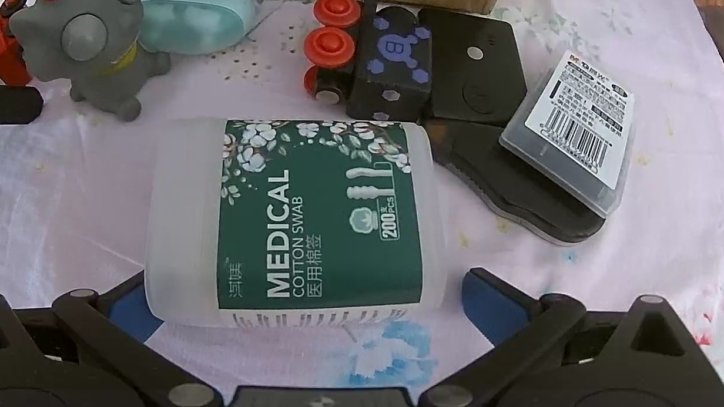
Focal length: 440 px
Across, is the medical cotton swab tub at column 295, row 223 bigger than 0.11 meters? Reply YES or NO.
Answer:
NO
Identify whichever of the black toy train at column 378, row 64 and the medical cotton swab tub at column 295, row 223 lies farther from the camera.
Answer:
the black toy train
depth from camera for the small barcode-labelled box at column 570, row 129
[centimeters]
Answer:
15.3 centimeters
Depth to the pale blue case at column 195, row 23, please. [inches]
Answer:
6.9 inches
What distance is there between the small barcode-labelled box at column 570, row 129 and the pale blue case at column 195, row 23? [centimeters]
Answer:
16.1 centimeters
